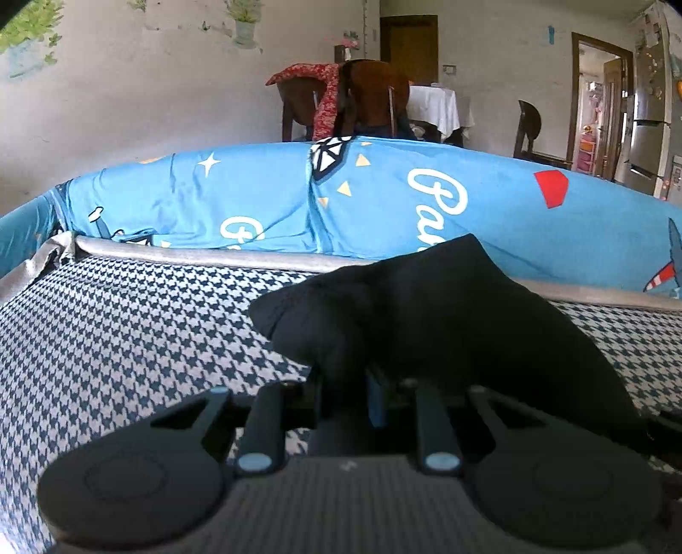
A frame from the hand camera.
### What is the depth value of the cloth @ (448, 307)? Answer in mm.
171

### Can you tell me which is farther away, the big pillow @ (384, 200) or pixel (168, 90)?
pixel (168, 90)

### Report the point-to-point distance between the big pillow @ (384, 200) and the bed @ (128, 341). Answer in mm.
378

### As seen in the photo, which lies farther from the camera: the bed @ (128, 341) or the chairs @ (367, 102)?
chairs

